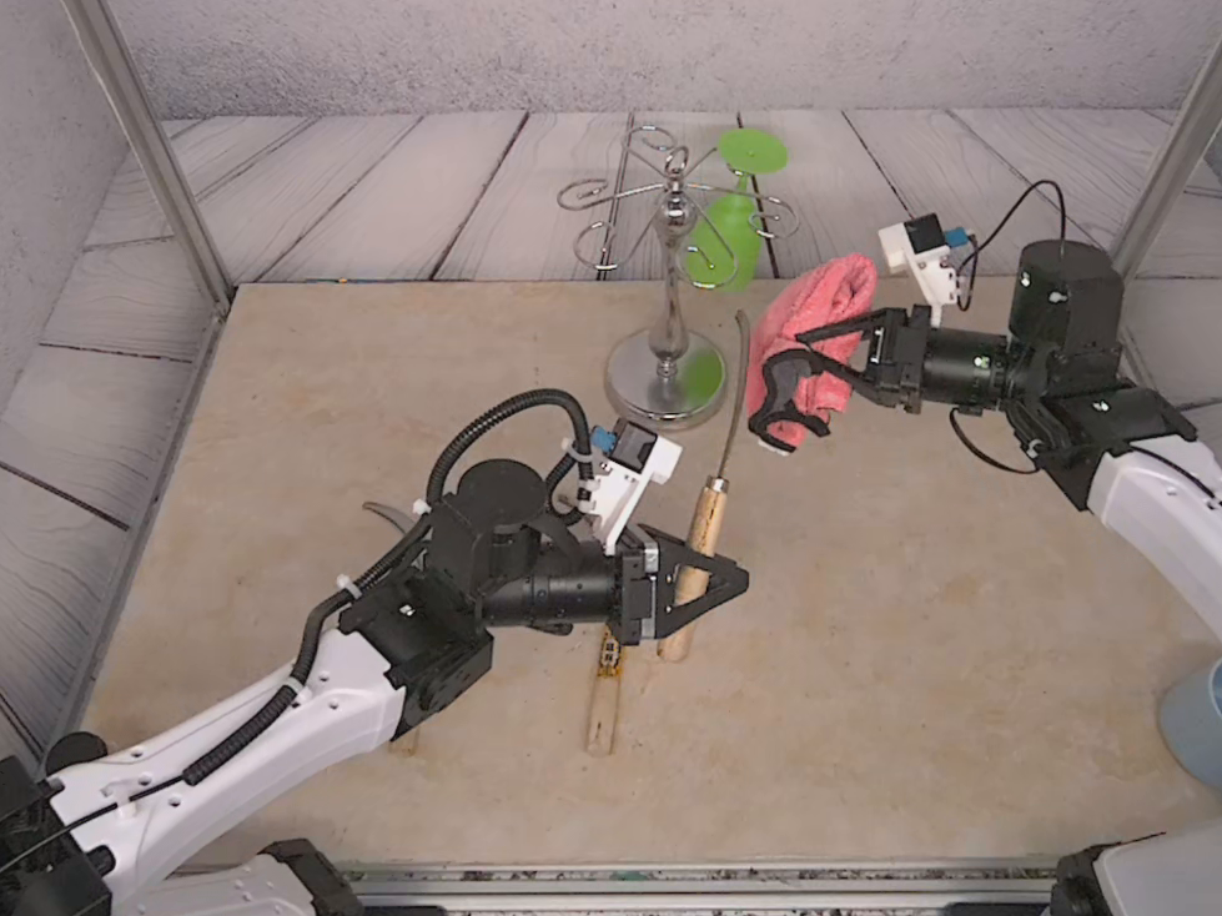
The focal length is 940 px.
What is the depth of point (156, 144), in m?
1.081
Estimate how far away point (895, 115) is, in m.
1.092
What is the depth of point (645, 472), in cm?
65.7
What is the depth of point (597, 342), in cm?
117.3
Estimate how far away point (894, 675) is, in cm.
89.7
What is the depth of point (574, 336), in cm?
118.8
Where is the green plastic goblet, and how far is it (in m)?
(732, 225), 1.007 m
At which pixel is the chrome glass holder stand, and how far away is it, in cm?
(669, 371), 111.4 cm
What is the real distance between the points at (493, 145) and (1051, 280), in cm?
68.4
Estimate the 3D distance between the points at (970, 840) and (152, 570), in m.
0.825
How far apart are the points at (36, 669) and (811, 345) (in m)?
0.778
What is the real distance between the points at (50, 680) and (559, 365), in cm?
61.7
